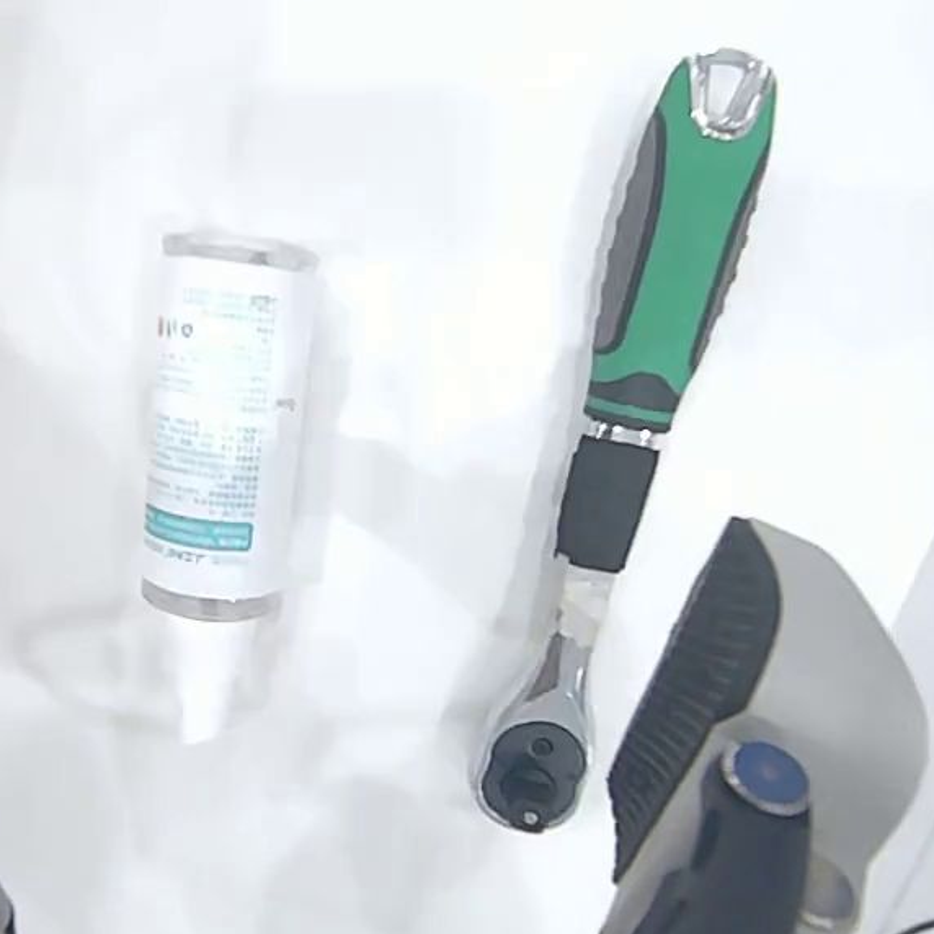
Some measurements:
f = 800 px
**Planning a pinch grasp: is the bottle narrower than the 4 inches finger gap?
a. No b. Yes**
b.

**i need the depth for the wrench
a. 7.4 inches b. 13.2 inches**
a.

**distance from the bottle seen at (222, 423) to the wrench seen at (663, 353)?
a. 7.2 inches b. 12.3 inches c. 20.9 inches d. 4.2 inches**
d.

**Tell me how far into the scene the bottle sits, measured from the camera.
a. 4.0 inches b. 14.7 inches c. 7.6 inches**
c.

